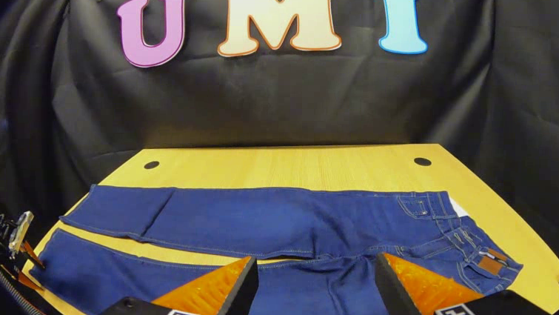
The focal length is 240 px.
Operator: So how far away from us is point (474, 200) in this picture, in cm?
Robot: Its depth is about 39.5 centimetres.
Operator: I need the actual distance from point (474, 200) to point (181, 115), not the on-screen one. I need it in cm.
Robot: About 84.6 centimetres.
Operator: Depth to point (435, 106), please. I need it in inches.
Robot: About 25.9 inches.
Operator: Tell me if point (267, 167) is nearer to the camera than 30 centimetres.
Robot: No
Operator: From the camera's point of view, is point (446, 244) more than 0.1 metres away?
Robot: Yes
